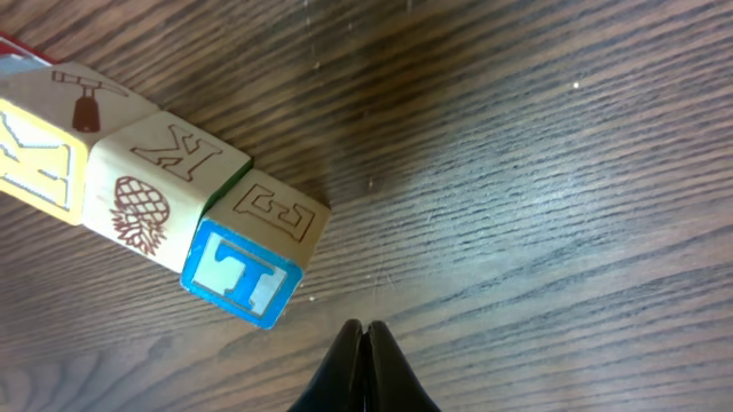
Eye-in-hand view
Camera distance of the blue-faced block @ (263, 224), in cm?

10.2cm.

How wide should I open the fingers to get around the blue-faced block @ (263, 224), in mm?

29mm.

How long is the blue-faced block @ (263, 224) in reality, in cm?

4.1cm.

